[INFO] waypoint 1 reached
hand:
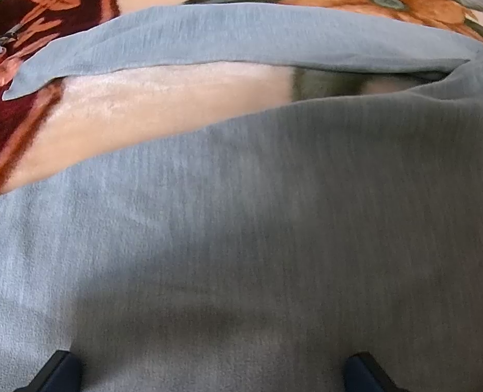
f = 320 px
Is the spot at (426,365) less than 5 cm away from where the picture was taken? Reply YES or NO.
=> NO
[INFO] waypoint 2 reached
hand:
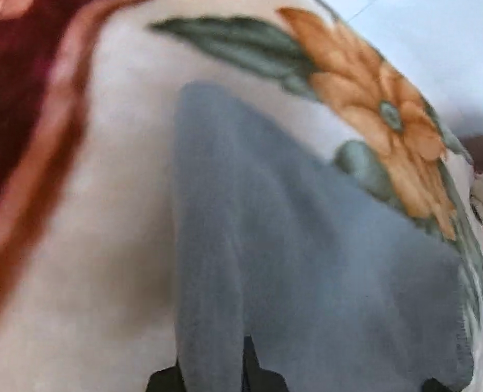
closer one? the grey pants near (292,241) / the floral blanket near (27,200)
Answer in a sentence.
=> In the comparison between the grey pants near (292,241) and the floral blanket near (27,200), the closer to the camera is the floral blanket.
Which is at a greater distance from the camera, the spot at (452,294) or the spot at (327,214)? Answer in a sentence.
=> Between the spot at (452,294) and the spot at (327,214), the object deeper in the scene is the spot at (452,294).
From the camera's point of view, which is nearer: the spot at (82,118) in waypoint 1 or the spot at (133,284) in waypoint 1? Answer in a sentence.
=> Comparing the spot at (82,118) in waypoint 1 and the spot at (133,284) in waypoint 1, the smaller distance from the camera belongs to the spot at (133,284) in waypoint 1.
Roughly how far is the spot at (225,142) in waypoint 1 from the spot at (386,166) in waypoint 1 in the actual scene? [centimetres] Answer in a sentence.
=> From the spot at (225,142) in waypoint 1 to the spot at (386,166) in waypoint 1 it is 7.5 cm.
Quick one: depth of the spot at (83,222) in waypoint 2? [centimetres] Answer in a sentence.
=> The photo places the spot at (83,222) in waypoint 2 at a depth of 12.6 cm.
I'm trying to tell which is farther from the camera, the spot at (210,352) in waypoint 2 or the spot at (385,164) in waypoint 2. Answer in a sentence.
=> Comparing the spot at (385,164) in waypoint 2 and the spot at (210,352) in waypoint 2, the more distant object is the spot at (385,164) in waypoint 2.
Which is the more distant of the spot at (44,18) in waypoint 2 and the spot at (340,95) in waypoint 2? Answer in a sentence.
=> Looking at the spot at (44,18) in waypoint 2 and the spot at (340,95) in waypoint 2, the one further back is the spot at (340,95) in waypoint 2.
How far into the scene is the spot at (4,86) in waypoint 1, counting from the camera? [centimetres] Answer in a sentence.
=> The spot at (4,86) in waypoint 1 appears at a camera distance of 24.8 cm.
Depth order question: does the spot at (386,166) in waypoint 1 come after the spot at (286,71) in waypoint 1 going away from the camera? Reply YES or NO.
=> NO
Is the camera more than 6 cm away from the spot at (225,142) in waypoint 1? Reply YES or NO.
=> YES
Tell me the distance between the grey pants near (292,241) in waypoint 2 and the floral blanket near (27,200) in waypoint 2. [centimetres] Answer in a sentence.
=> The grey pants near (292,241) in waypoint 2 and the floral blanket near (27,200) in waypoint 2 are 13.8 cm apart.
